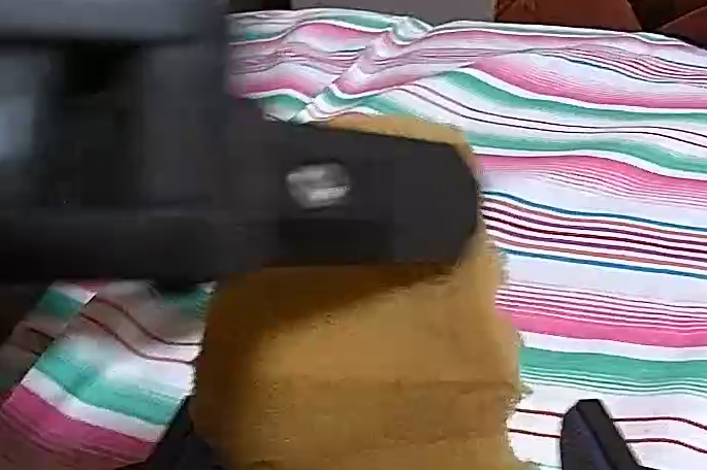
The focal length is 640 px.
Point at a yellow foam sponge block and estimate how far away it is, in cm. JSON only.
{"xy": [356, 400], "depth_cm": 9.9}
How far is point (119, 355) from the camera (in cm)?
18.6
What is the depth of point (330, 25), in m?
0.46
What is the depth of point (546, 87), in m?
0.33
